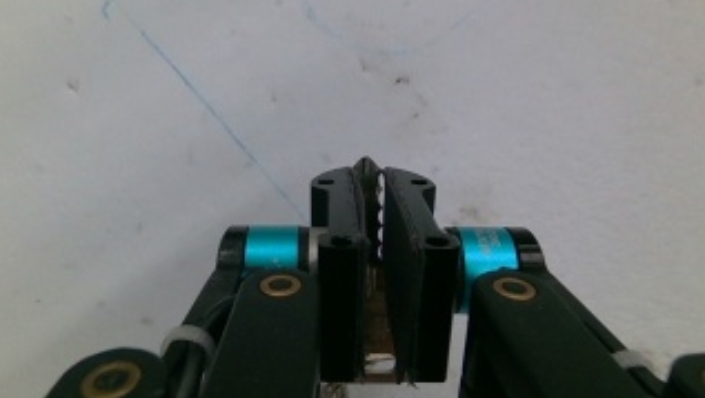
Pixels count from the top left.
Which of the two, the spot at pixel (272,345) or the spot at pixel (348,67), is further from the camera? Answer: The spot at pixel (348,67)
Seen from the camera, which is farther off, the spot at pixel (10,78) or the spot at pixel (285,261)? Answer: The spot at pixel (10,78)
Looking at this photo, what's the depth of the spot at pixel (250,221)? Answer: 164 millimeters
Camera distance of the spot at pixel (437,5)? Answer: 189 millimeters
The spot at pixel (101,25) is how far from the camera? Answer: 177 millimeters
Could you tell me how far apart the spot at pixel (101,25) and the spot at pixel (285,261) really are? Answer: 146 millimeters
